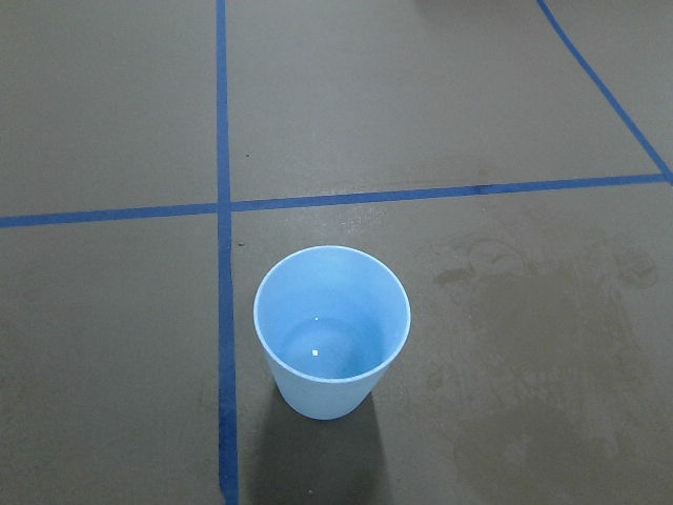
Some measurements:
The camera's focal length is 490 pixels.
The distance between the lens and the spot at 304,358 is 31 centimetres.
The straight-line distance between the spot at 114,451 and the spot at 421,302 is 21 centimetres.
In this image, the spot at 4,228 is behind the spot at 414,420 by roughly 6 centimetres.
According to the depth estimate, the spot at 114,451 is 27 centimetres from the camera.
